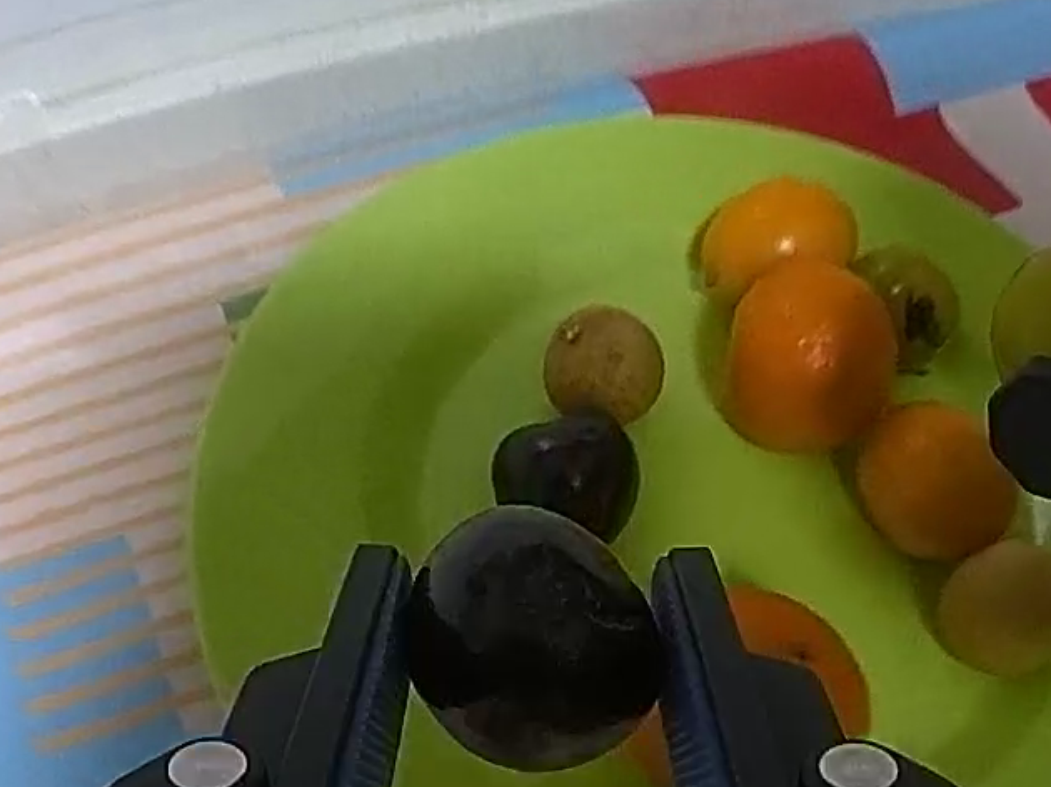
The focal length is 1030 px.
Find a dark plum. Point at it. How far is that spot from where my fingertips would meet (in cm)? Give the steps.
Where the fingertips would meet: at (529, 583), depth ≈ 13.1 cm
Dark plum: at (533, 641), depth ≈ 9.7 cm
Forward = object depth − fingertip depth = 9.7 − 13.1 = -3.4 cm
Right of the fingertips ≈ 0.0 cm
Down from the fingertips ≈ -0.3 cm
Distance = √(forward² + right² + down²) = √((-3.4)² + 0.0² + (-0.3)²) = 3.4 cm
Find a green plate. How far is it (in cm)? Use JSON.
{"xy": [361, 451], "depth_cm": 20.4}
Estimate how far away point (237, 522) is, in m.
0.185
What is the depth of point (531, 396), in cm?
22.4
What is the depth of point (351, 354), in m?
0.217
